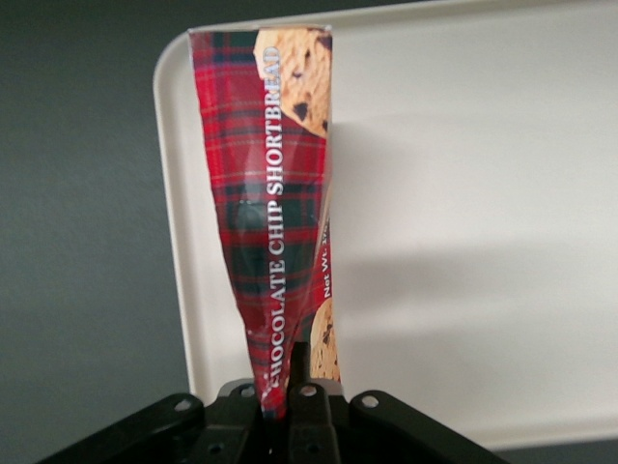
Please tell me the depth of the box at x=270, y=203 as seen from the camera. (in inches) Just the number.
4
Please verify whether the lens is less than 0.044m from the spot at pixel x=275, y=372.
No
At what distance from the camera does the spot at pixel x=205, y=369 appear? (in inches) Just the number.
10
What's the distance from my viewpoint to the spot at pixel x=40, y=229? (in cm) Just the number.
24
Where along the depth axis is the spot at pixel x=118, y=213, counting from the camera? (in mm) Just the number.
243
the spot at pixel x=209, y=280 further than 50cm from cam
No
